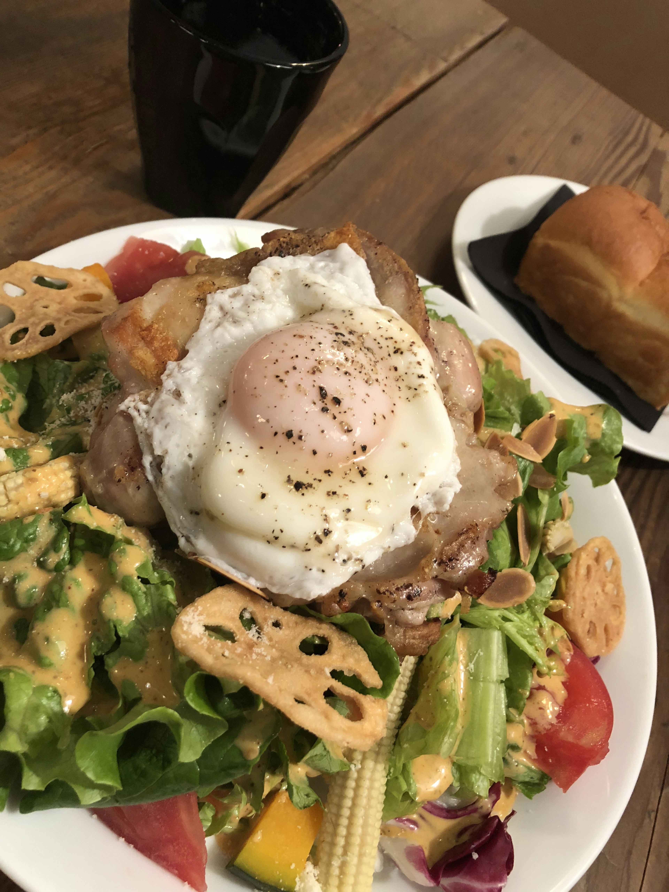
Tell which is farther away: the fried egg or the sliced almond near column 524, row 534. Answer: sliced almond
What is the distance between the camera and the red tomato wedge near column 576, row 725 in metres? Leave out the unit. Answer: 0.249
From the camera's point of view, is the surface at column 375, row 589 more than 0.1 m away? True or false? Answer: True
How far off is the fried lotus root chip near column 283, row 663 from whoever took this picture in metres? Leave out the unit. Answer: 0.195
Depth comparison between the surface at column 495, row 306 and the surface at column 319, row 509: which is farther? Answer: surface at column 495, row 306
